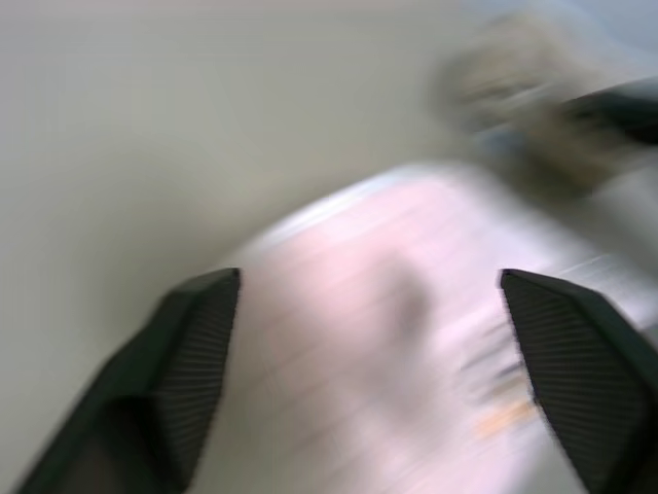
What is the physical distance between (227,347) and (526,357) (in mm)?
67

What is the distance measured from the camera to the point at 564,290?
0.080 meters

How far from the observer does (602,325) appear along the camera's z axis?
0.069 meters

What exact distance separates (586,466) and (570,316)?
0.026 metres

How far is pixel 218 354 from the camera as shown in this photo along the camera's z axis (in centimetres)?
8.4

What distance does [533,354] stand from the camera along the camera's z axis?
0.286 feet

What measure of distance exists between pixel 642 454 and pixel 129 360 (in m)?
0.081

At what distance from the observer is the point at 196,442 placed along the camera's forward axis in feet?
0.237

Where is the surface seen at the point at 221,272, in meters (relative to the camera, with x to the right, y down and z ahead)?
(-0.025, 0.006, 0.096)

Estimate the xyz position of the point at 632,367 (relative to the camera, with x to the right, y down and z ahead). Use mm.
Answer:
(46, 18, 61)

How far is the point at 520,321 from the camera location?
9.4cm

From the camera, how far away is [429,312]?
0.413ft

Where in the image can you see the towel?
[410, 340]

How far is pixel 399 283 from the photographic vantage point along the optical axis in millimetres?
120

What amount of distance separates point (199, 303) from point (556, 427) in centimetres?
7.2
